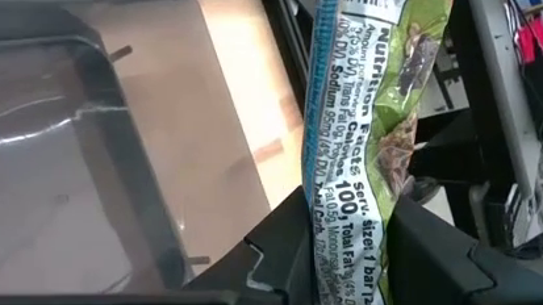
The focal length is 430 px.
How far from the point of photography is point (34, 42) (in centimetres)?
24.6

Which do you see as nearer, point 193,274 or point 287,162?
point 193,274

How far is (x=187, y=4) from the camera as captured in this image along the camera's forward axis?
236 mm

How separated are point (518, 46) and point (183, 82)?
35.37 inches

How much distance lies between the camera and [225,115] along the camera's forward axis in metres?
0.250

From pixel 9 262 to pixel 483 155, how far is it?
691 millimetres

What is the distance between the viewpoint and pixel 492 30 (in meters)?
0.657

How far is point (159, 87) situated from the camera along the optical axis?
308 millimetres

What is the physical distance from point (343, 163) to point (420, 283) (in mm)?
25

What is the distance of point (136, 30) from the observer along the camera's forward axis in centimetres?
26.6

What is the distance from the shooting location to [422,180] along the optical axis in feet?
1.964

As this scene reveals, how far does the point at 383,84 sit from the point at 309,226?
3.1 centimetres

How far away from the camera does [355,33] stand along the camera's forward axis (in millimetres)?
74

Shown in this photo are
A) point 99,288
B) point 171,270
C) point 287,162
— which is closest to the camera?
point 99,288

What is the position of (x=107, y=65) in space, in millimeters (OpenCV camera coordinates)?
(-104, -56, 278)

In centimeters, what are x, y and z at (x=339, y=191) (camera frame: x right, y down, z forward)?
(1.3, 0.7, 8.1)

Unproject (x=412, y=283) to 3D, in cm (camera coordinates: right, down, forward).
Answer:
(2.5, 2.3, 7.4)

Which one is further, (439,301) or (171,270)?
(171,270)

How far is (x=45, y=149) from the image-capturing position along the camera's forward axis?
0.243 meters

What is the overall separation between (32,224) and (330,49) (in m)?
0.213

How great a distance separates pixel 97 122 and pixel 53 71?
38mm

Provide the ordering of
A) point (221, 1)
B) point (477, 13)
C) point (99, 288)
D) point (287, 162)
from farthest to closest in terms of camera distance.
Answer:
point (477, 13)
point (287, 162)
point (221, 1)
point (99, 288)

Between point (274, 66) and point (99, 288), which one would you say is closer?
point (99, 288)
